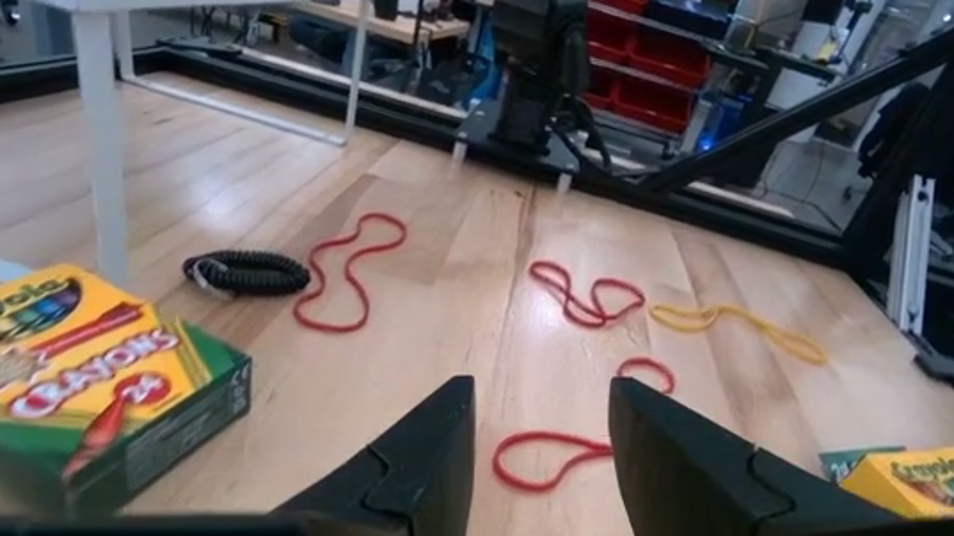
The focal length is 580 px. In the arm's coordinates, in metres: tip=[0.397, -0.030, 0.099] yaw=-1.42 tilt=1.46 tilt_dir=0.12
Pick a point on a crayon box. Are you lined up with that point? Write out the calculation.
Crayon box: at (68, 371)
Where the gripper would land, going straight down: below the image
Gap right in the image ~ -0.136 m
Gap up in the image ~ 0.067 m
Image right, in the arm's axes = (cos(yaw), sin(yaw)) = (cos(-1.42), sin(-1.42)) = (0.150, -0.989)
Image up, in the arm's axes = (-sin(yaw), cos(yaw)) = (0.989, 0.150)
Move = gap right * image right + gap up * image up = -0.136 * (0.150, -0.989) + 0.067 * (0.989, 0.150) = (0.046, 0.145) m
Target = tip + move = (0.397, -0.030) + (0.046, 0.145) = (0.443, 0.115) m
Distance to move = sqrt(0.046**2 + 0.145**2) = 0.152 m
Lined up (within 0.02 m)? 0.152 >= 0.02, so no
